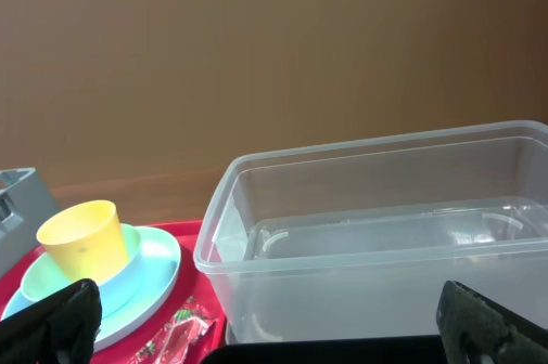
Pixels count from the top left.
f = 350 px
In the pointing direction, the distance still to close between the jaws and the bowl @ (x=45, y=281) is 21.2 centimetres.
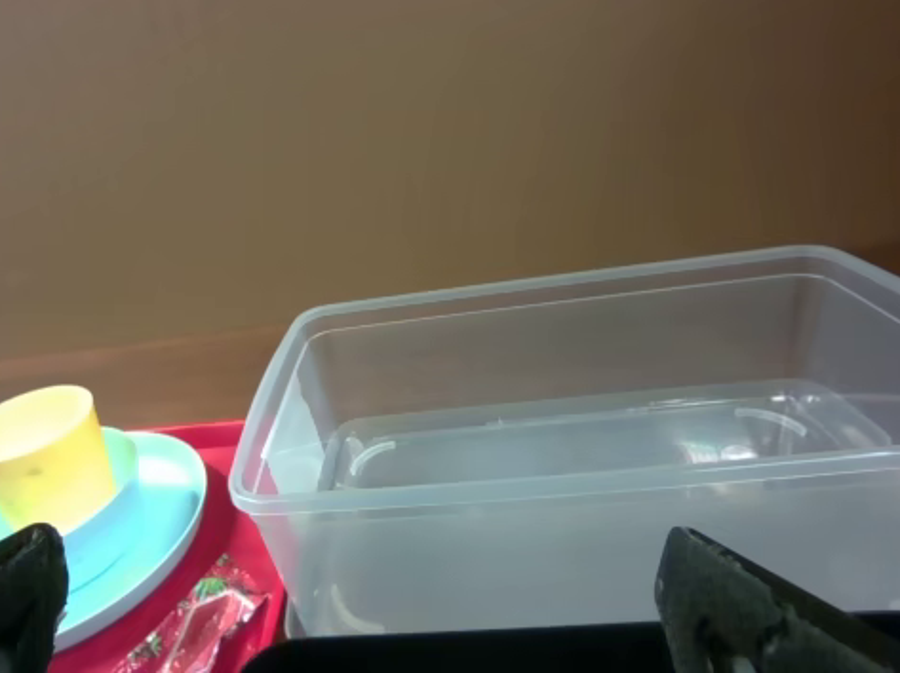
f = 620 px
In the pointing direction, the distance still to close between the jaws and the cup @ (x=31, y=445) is 20.2 centimetres.
